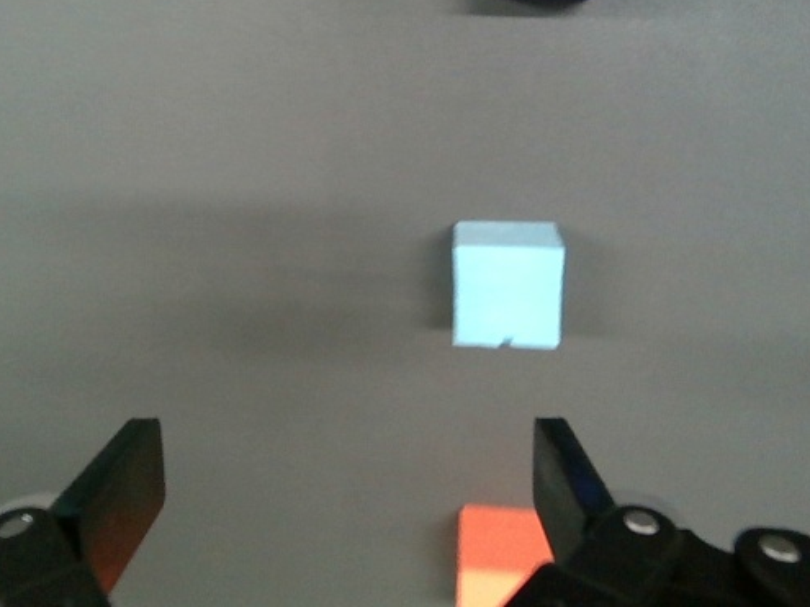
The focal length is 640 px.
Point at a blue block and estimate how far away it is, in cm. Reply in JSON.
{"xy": [506, 262], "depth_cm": 35.3}
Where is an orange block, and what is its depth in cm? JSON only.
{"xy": [501, 545], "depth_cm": 42.2}
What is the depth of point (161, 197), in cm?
43.8
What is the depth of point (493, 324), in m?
0.361
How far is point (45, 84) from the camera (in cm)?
43.1
